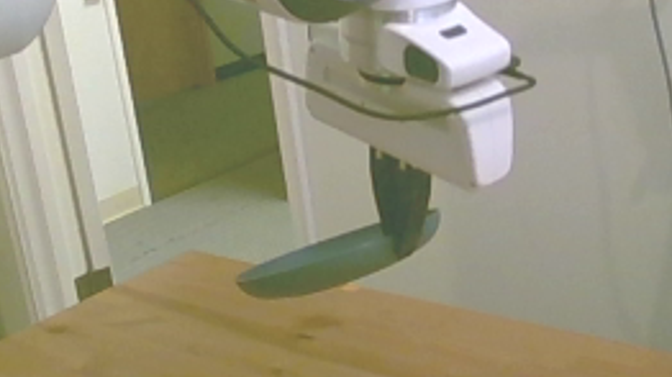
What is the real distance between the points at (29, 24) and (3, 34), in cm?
1.5
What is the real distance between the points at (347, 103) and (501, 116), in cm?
14.4
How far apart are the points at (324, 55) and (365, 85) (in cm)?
4.8
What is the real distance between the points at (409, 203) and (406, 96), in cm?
9.5
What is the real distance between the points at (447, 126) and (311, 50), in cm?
15.4
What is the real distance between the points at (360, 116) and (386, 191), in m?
0.07
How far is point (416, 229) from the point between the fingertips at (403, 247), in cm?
2.6
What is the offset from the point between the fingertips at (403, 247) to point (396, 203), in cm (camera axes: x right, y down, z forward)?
-0.8, -3.8, -3.0
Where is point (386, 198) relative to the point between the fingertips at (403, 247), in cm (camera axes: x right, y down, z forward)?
-1.6, -4.1, -2.1
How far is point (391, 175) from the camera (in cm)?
79.1
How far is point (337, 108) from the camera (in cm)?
80.7
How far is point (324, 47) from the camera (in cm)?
79.4
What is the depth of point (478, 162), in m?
0.69
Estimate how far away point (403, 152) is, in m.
0.76
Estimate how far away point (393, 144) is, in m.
0.76
